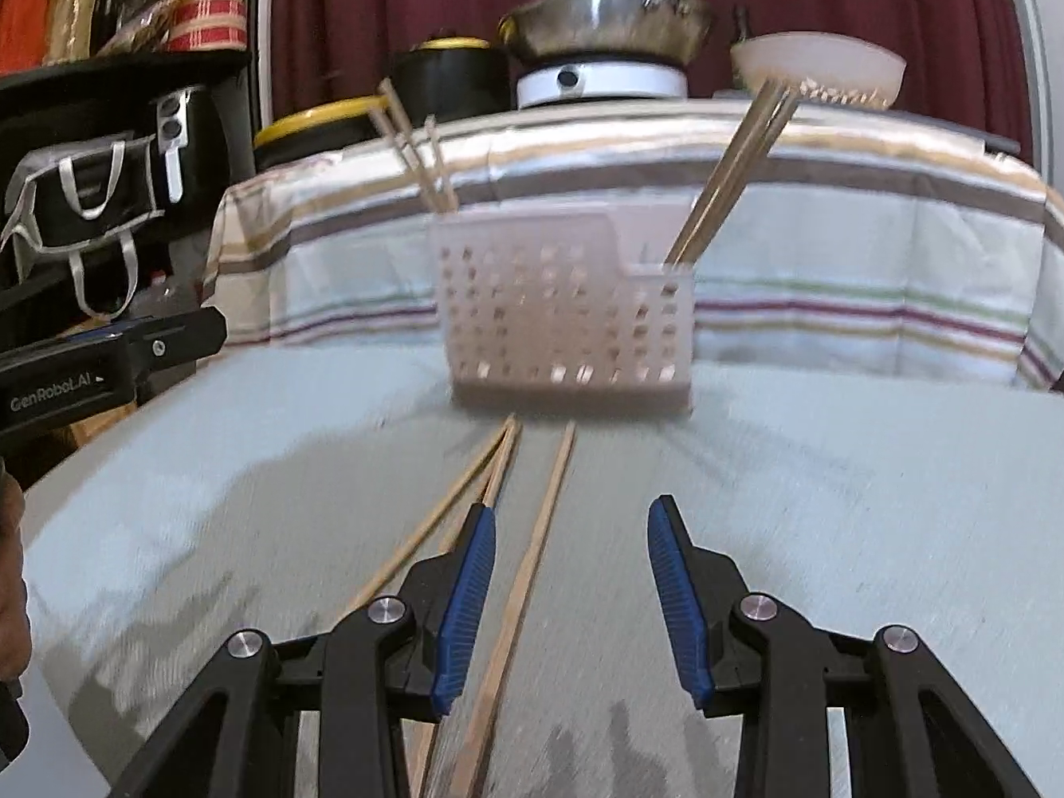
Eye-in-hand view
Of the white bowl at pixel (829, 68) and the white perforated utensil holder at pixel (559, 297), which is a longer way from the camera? white bowl
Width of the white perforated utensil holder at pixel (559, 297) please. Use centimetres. 18.0
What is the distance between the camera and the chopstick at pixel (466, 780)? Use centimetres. 12.6
